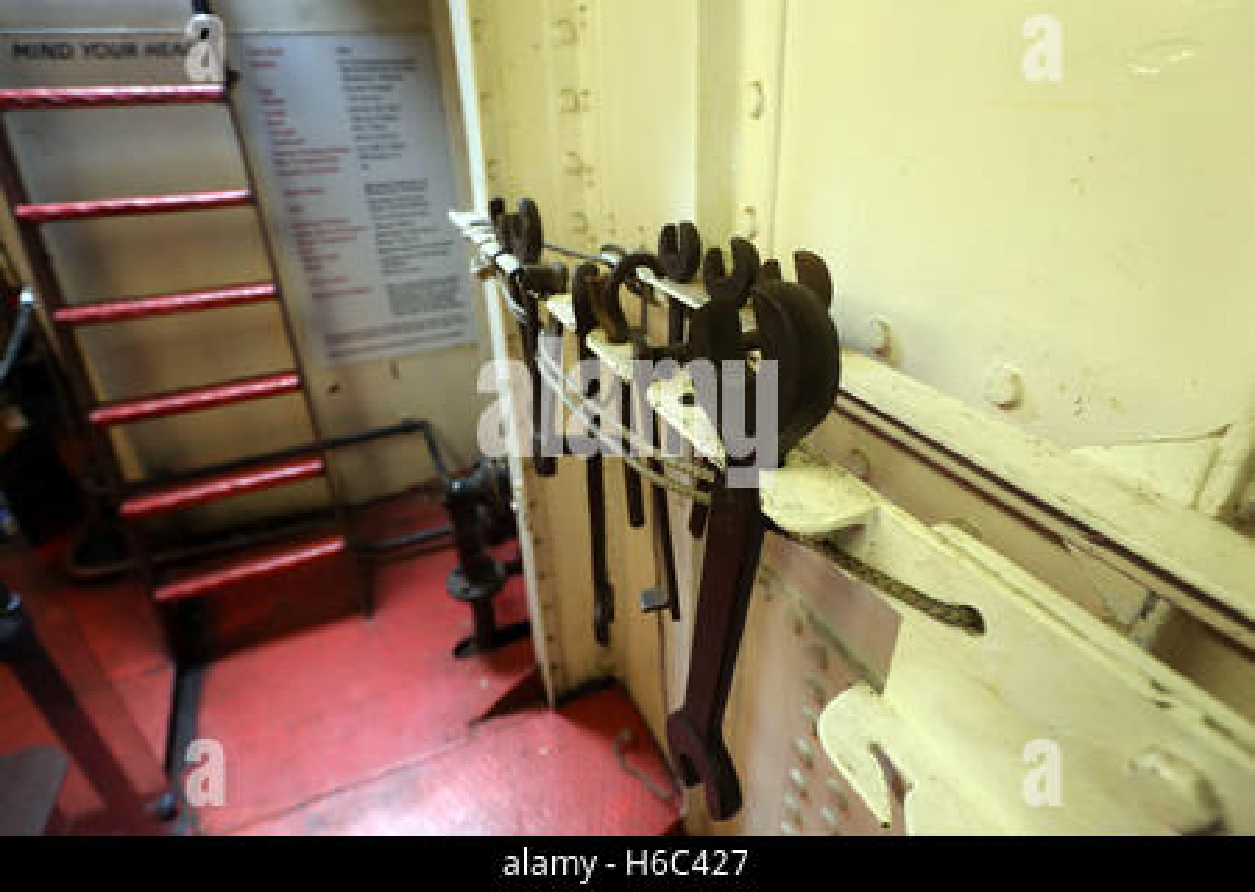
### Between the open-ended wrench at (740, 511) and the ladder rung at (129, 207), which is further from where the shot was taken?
the ladder rung

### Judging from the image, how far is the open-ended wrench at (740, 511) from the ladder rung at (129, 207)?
around 1.35 meters

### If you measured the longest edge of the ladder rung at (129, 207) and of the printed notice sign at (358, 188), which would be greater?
the printed notice sign

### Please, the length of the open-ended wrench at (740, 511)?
around 0.40 meters

